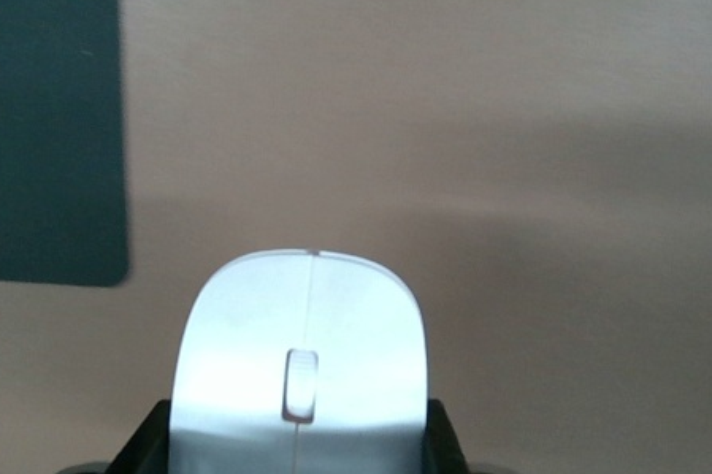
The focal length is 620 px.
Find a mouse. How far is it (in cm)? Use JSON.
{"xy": [297, 417], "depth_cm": 13.3}
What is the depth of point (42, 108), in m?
0.27
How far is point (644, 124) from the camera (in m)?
0.26
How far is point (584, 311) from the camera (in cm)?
28.3
